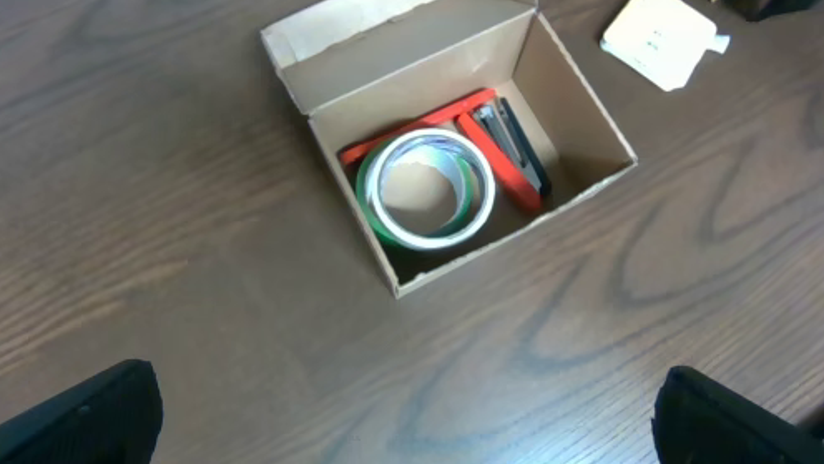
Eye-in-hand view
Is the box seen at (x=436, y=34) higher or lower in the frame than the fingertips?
Higher.
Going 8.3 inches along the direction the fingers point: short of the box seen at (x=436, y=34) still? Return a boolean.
True
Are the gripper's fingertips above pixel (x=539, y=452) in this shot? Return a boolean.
True.
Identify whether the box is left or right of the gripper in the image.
Right.
